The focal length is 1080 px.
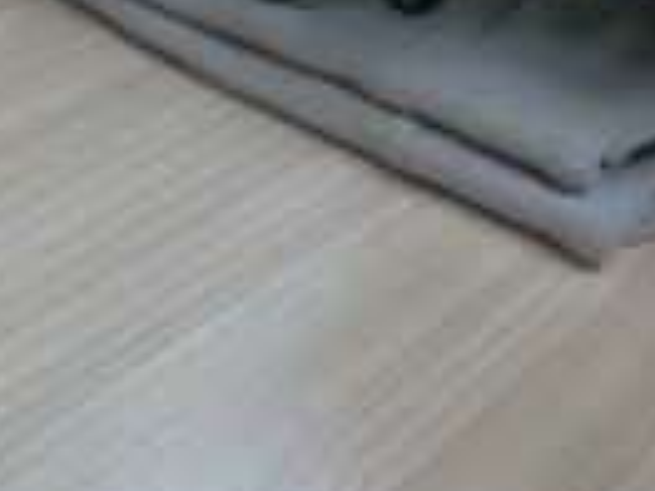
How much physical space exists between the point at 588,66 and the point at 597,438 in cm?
9.4

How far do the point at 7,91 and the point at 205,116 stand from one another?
0.149 ft

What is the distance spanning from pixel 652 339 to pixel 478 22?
8.5 centimetres

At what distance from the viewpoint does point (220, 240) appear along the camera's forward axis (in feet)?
0.674

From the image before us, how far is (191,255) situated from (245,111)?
0.053 metres

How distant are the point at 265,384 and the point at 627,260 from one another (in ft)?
0.267

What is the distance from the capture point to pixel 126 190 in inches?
8.40

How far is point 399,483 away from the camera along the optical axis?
0.167m

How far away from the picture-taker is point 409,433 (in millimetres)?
175

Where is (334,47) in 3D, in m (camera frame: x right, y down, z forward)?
(0.001, -0.045, 0.239)

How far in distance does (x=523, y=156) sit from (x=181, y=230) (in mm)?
72

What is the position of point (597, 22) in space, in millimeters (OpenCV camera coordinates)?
(62, -52, 251)

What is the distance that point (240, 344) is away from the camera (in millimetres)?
184

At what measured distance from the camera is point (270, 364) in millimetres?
182

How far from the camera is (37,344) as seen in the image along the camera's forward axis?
177 millimetres

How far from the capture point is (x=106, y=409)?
0.555 feet

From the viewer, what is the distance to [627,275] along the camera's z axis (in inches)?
8.43

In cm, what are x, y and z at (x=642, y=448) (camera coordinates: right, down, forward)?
(4.9, 3.2, 18.0)
